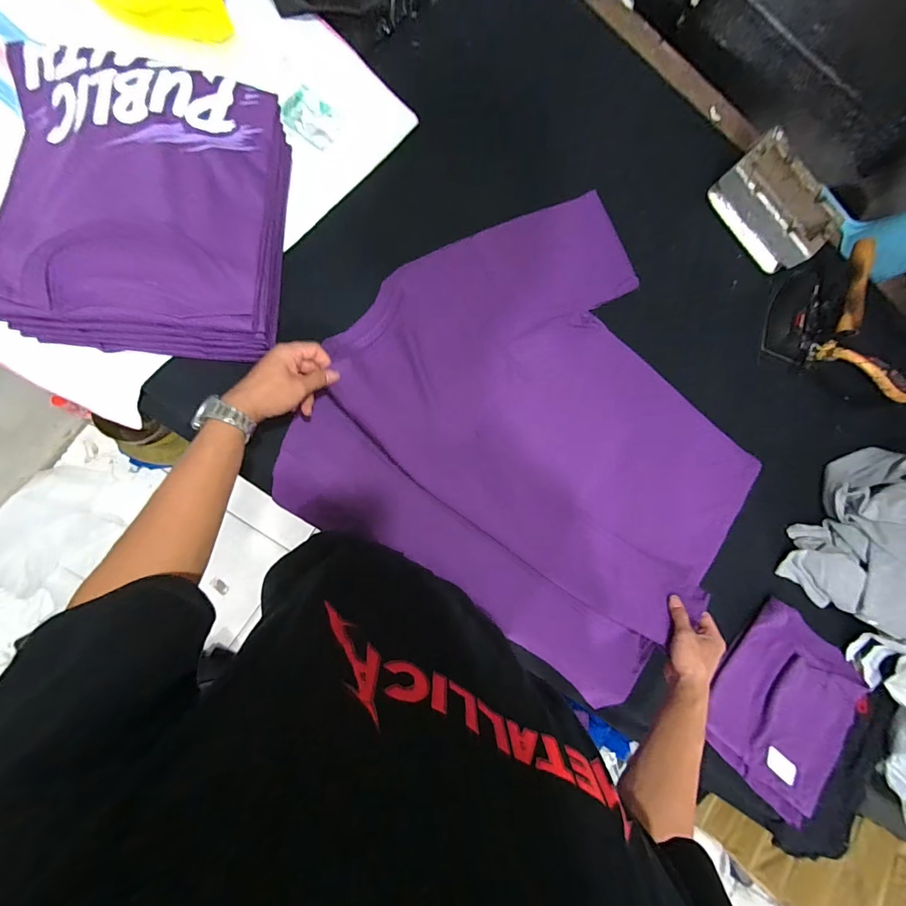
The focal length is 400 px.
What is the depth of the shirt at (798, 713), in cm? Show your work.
Endpoints: (839, 650), (744, 782)
Physical size ≈ 28.5 cm
Size in the image = √((839 − 744)² + (782 − 650)²) = 163 px
Distance = focal length × physical size ÷ size in the image = 400 × 28.5 ÷ 163 = 69.9 cm
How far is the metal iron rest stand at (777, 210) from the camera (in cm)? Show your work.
Endpoints: (757, 139), (837, 242)
Physical size ≈ 24.8 cm
Size in the image = √((837 − 757)² + (242 − 139)²) = 130 px
Distance = focal length × physical size ÷ size in the image = 400 × 24.8 ÷ 130 = 76.3 cm
